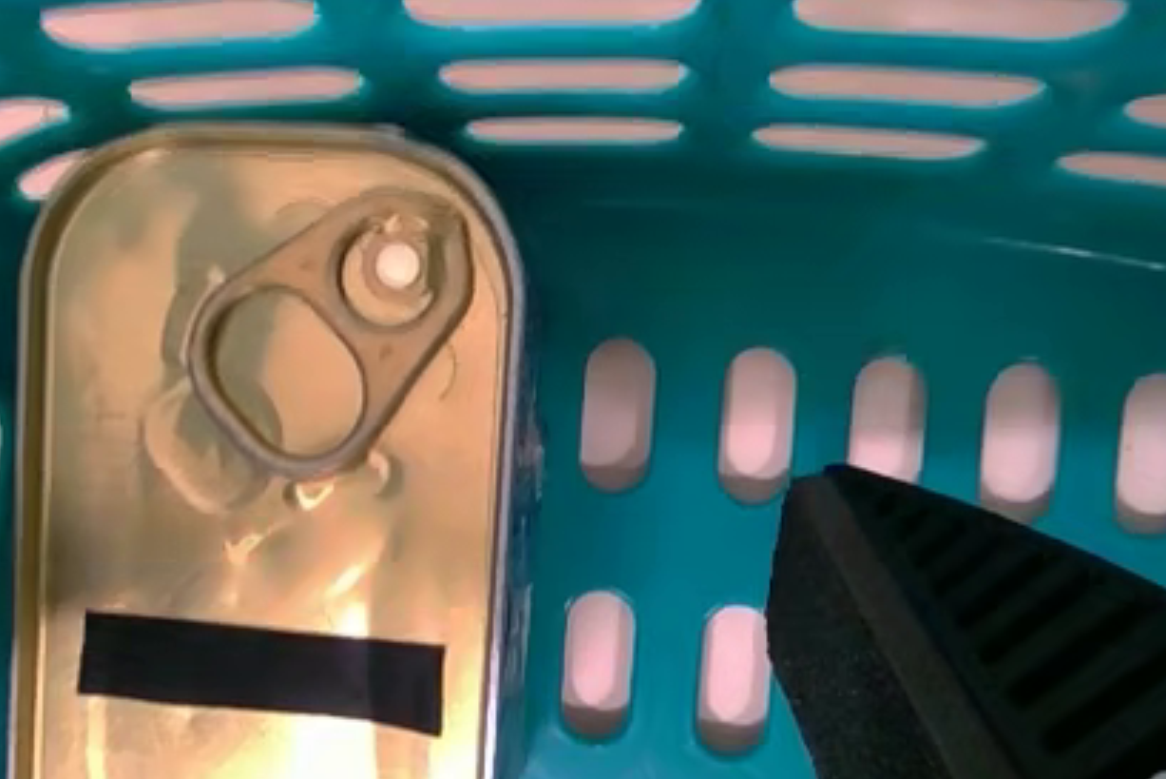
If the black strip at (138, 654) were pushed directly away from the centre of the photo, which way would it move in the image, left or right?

left

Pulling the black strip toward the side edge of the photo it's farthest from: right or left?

right

